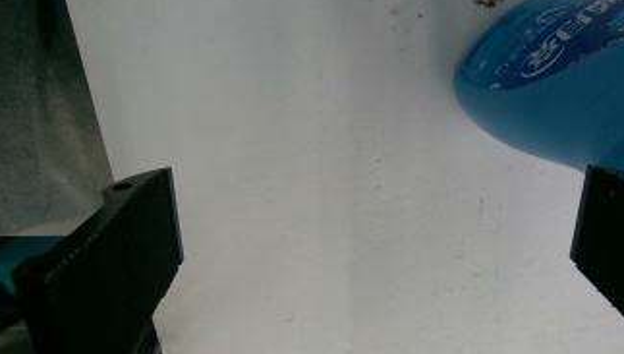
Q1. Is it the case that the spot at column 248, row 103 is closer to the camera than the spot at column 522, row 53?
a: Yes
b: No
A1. b

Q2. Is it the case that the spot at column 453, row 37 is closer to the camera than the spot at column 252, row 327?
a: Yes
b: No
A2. a

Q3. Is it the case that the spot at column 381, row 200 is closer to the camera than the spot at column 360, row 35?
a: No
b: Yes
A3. a

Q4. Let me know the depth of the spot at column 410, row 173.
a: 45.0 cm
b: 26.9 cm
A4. b

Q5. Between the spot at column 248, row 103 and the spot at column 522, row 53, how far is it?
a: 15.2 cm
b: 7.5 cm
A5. a

